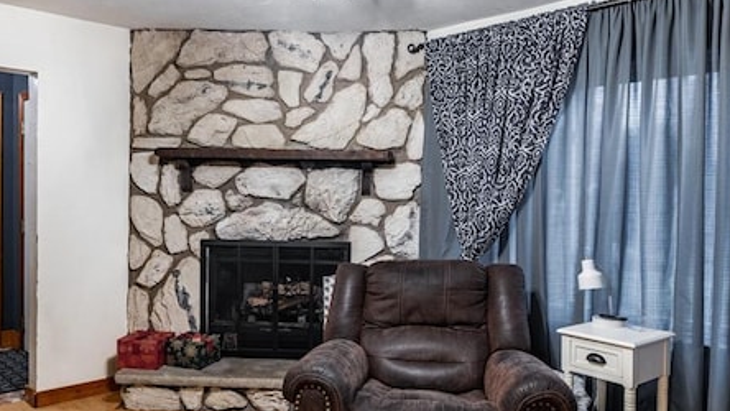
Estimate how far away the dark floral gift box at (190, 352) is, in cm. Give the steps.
Edge pixels: (165, 350), (221, 350)
Actual span ≈ 34.0 cm
Span in pixels = 221 − 165 = 56 px
Focal length ≈ 630 px
Distance = focal length × actual span ÷ span in pixels = 630 × 34.0 ÷ 56 = 382.5 cm
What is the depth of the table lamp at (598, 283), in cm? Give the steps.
Edge pixels: (583, 259), (619, 326)
Actual span ≈ 35.2 cm
Span in pixels = √((619 − 583)² + (326 − 259)²) = 76 px
Distance = focal length × actual span ÷ span in pixels = 630 × 35.2 ÷ 76 = 291.8 cm
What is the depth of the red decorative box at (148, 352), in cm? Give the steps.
Edge pixels: (116, 349), (167, 349)
Actual span ≈ 30.7 cm
Span in pixels = 167 − 116 = 51 px
Distance = focal length × actual span ÷ span in pixels = 630 × 30.7 ÷ 51 = 379.2 cm
